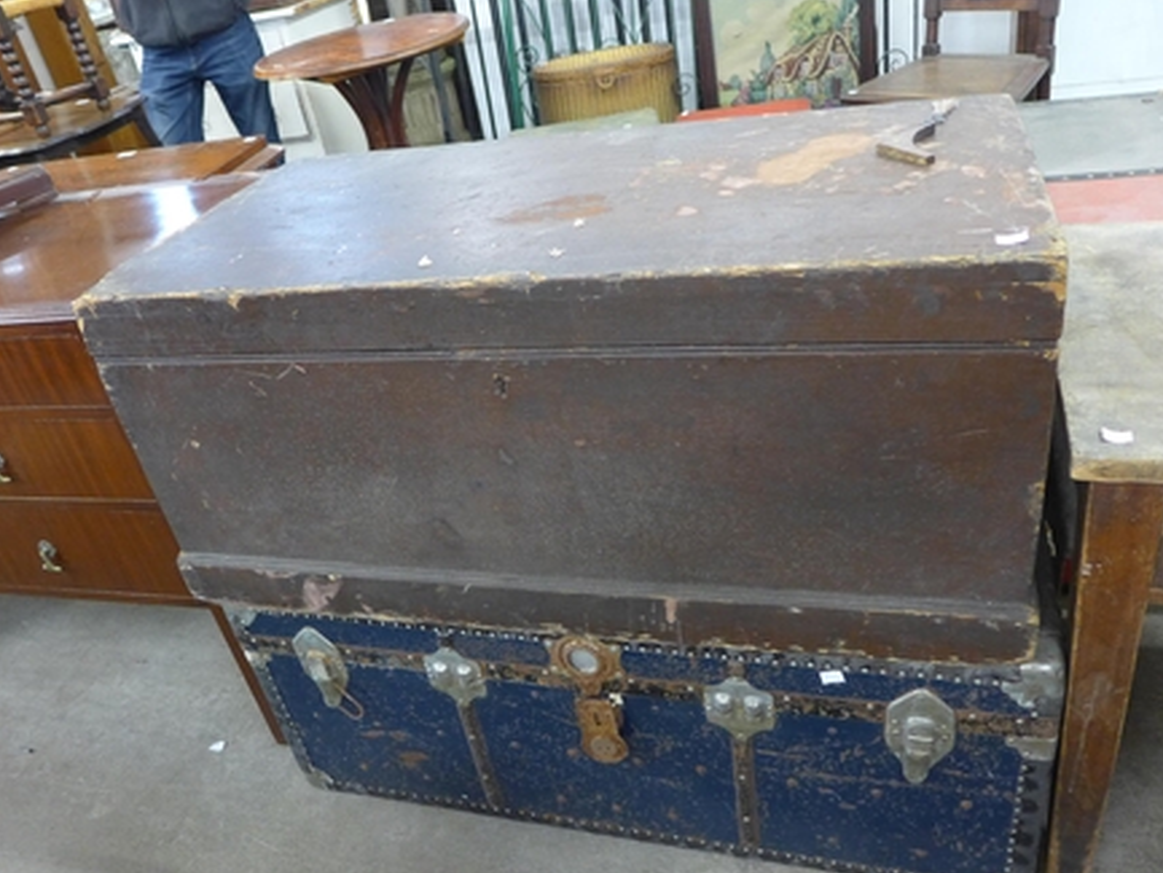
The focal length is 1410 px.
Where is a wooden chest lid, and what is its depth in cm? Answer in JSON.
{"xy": [616, 243], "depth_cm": 146.5}
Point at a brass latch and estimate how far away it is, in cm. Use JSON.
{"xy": [919, 731], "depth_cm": 160.9}
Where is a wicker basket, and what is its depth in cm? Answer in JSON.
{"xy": [608, 84], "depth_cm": 362.9}
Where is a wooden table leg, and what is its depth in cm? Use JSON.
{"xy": [1102, 667], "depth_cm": 151.2}
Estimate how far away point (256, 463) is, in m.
1.661
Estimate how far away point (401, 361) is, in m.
1.518
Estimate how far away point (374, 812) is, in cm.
207.0
